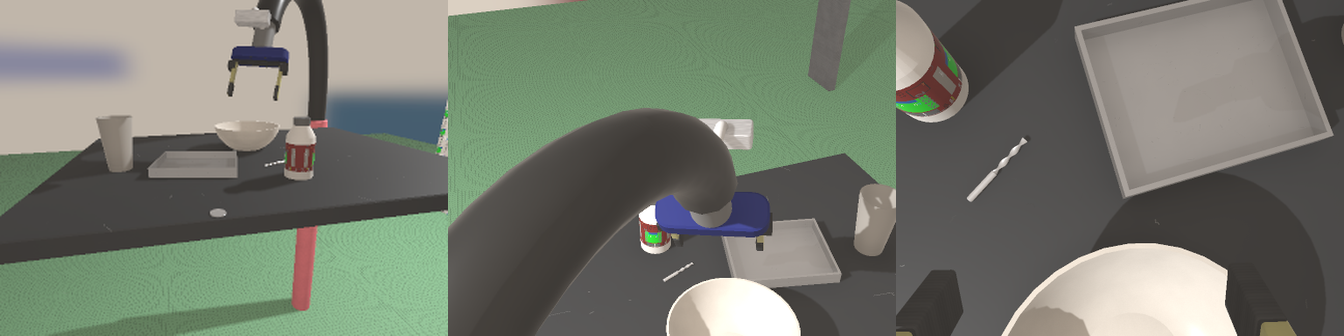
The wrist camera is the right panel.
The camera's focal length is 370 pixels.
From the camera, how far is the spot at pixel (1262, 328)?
Roughly 0.108 meters from the viewpoint.
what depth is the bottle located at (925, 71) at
Close to 0.218 meters.
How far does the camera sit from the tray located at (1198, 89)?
The camera is 0.299 meters from the tray located at (1198, 89).
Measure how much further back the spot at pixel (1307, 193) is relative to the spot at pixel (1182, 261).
The spot at pixel (1307, 193) is 0.063 meters farther back.
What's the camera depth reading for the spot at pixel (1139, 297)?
The spot at pixel (1139, 297) sits about 0.266 meters away.
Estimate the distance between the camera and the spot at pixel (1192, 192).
0.288 meters.
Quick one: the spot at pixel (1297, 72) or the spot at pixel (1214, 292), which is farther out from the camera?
That would be the spot at pixel (1297, 72).
